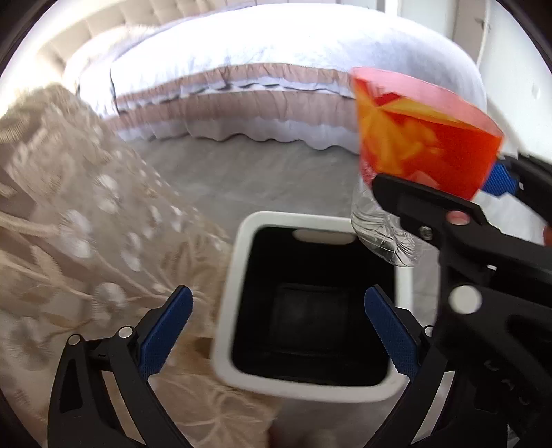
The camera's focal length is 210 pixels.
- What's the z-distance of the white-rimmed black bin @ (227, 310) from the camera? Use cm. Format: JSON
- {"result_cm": 20.6}
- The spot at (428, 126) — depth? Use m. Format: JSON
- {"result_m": 0.050}
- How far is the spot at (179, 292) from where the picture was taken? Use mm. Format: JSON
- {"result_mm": 95}
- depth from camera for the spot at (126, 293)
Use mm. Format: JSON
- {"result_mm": 84}
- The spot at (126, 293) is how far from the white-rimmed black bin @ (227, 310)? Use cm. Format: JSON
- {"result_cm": 13.4}
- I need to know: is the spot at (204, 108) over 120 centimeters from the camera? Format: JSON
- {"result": false}
